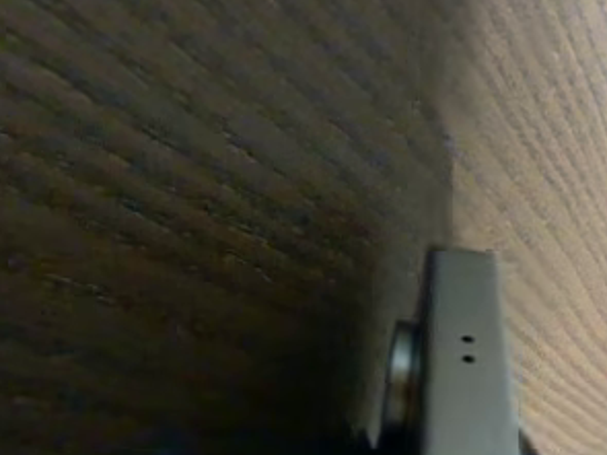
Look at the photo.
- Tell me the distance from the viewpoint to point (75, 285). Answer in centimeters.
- 6.0 centimeters.
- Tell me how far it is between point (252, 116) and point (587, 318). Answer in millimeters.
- 108 millimeters.
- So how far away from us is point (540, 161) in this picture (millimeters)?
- 102 millimeters.
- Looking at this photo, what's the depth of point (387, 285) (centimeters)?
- 8.9 centimeters.
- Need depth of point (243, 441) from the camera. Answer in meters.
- 0.082 meters.
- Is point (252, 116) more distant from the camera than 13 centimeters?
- No.
